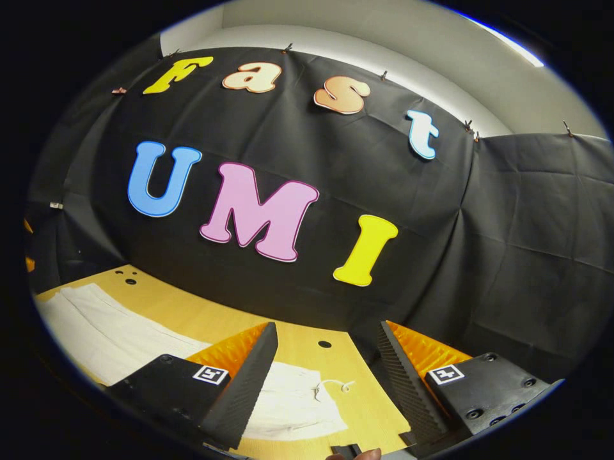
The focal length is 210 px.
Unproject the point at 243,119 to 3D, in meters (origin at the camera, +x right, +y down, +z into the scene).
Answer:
(-0.248, -0.465, 0.641)

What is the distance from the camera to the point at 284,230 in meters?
0.712

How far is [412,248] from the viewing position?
0.796 metres

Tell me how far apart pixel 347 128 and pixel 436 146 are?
484mm

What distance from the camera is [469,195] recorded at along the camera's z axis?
0.800m

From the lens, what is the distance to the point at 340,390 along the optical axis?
1.357 feet

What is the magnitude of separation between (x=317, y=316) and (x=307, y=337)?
0.387ft

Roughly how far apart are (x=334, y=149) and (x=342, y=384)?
0.909 metres

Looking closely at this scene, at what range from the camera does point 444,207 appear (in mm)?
799

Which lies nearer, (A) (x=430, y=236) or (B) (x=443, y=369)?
(B) (x=443, y=369)

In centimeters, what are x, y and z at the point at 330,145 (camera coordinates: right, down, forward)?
(8.1, -36.0, 70.7)

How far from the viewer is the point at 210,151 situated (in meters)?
0.646

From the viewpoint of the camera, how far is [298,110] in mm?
670

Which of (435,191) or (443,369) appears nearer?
(443,369)

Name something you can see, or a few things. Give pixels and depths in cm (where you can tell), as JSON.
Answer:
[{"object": "trousers", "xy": [102, 333]}, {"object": "white drawstring", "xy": [330, 381], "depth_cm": 45.5}, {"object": "tabletop", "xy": [204, 313], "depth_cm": 65.7}]

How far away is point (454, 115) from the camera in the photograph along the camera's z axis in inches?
32.91

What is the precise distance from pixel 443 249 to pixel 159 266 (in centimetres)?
128.3

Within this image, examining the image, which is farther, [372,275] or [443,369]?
[372,275]
